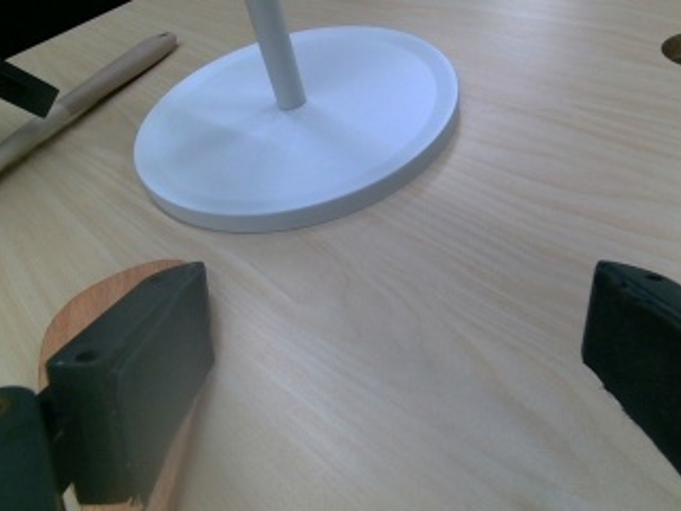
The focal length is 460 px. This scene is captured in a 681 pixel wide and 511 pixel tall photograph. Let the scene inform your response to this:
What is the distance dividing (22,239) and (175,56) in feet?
0.707

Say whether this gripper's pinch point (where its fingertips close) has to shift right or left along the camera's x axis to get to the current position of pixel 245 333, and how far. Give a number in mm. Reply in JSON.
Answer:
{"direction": "left", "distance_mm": 53}

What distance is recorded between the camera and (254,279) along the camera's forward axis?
0.218 meters

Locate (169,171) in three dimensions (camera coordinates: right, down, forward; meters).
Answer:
(-0.099, -0.049, 0.270)

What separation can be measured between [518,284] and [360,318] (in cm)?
6.7

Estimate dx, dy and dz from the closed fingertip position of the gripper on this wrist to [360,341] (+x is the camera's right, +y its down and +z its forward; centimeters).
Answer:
(-0.5, 2.8, 7.3)

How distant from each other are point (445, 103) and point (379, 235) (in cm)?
9.7

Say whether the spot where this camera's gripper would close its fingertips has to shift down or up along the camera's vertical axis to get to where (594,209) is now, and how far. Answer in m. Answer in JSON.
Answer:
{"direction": "up", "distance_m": 0.027}

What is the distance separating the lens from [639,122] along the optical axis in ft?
0.786

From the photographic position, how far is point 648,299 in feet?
0.258

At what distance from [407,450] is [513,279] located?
0.083 meters

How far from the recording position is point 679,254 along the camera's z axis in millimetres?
183

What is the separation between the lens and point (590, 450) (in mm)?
144

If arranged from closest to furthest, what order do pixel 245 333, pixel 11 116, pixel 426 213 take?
pixel 245 333, pixel 426 213, pixel 11 116

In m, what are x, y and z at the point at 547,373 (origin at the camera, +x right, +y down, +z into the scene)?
(0.074, 0.042, 0.162)

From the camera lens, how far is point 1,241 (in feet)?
0.908

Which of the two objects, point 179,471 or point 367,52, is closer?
point 179,471

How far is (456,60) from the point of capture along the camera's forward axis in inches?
12.38

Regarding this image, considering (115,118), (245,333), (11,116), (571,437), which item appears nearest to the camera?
(571,437)

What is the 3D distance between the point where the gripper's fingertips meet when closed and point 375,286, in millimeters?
90

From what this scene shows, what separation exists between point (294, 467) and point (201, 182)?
0.162 meters

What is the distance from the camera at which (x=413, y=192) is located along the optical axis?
23.6 centimetres

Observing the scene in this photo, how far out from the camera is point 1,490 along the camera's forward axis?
0.163 feet

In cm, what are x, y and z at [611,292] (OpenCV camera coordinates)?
(5.2, 0.7, 8.6)

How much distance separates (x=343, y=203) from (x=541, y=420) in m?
0.130

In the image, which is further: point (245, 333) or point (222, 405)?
point (245, 333)
